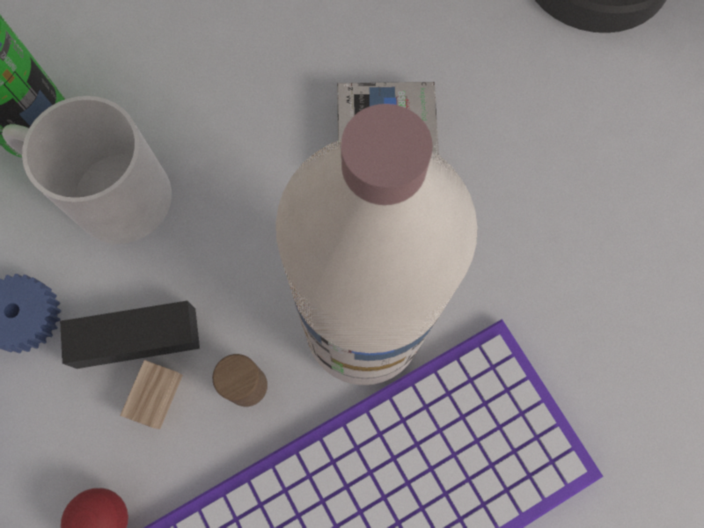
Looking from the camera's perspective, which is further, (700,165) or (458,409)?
(700,165)

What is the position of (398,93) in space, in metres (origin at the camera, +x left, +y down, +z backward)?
(-0.037, -0.136, -0.547)

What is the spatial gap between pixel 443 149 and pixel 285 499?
0.979 ft

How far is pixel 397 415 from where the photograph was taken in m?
0.488

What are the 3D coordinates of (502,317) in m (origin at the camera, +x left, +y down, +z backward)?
(-0.116, 0.041, -0.526)

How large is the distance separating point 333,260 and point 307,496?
0.857 ft

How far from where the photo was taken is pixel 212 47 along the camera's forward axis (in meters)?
0.590

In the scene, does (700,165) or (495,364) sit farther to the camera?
(700,165)

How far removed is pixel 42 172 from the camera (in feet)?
1.595

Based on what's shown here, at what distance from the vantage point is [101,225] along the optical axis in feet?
1.637

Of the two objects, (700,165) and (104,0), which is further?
(104,0)

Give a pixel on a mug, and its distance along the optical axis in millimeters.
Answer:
(91,163), 551 millimeters

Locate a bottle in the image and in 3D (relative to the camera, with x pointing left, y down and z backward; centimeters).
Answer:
[374,243], at (-0.8, -0.8, -25.4)

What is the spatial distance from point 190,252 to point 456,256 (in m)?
0.307

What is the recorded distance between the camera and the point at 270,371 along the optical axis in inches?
20.20

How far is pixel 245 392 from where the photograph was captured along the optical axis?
45.3cm

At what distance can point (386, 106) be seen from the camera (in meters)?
0.228

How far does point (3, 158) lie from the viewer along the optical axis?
0.559 m

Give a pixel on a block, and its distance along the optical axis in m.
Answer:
(128, 334), 0.492 m

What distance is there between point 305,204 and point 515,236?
0.309 meters
